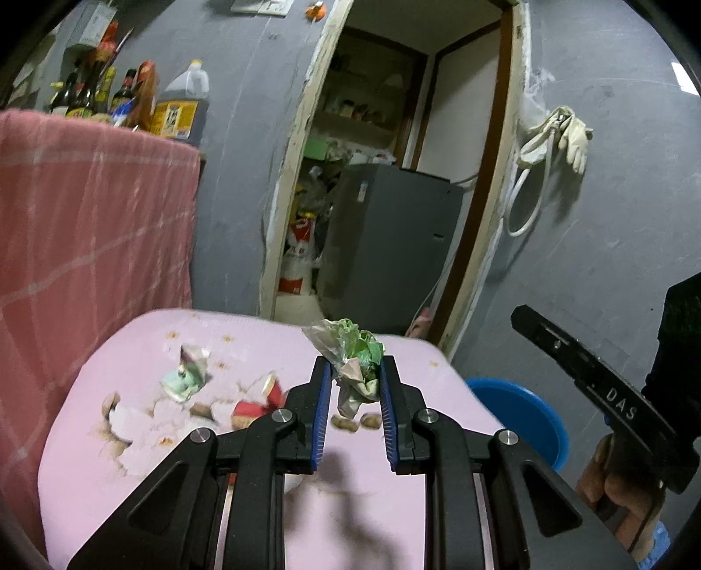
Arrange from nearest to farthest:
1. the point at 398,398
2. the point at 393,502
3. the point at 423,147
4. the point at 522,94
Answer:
the point at 398,398
the point at 393,502
the point at 522,94
the point at 423,147

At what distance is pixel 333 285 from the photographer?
1.397 meters

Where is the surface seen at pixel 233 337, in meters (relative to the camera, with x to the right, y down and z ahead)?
(-0.142, 0.051, 0.300)

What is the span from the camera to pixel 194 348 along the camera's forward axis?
21.8 centimetres

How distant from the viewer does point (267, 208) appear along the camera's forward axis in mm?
651

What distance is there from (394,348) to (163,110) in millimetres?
706

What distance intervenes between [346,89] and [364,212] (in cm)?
127.4

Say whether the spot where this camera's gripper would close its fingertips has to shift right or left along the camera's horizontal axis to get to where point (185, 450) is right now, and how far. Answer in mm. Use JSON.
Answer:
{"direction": "left", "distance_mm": 47}

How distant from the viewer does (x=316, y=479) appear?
157 mm

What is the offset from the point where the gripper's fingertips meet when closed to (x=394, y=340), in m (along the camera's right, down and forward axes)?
(0.066, 0.033, 0.270)

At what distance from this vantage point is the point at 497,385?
484mm

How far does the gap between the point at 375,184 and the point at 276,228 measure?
1.782 ft

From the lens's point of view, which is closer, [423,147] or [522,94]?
[522,94]

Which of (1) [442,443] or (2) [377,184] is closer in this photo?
(1) [442,443]

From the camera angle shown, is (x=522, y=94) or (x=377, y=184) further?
(x=377, y=184)

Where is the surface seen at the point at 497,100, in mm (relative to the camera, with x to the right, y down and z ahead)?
(584, -780, 742)

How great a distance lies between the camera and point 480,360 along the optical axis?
3.254 feet

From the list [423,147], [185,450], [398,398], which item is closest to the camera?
[185,450]

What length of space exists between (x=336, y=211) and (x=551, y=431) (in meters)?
1.401

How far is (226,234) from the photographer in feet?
2.107

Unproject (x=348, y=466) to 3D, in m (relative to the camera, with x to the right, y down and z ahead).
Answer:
(-0.003, 0.131, 0.176)

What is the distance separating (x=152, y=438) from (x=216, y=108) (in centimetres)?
70.7

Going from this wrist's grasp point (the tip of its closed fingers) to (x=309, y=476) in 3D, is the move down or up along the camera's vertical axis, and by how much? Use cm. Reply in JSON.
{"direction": "down", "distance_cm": 9.3}

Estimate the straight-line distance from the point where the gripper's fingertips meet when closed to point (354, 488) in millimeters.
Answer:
105

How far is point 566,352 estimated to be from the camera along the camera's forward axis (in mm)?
113

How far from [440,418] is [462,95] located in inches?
71.10

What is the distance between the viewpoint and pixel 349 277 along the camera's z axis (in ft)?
3.909
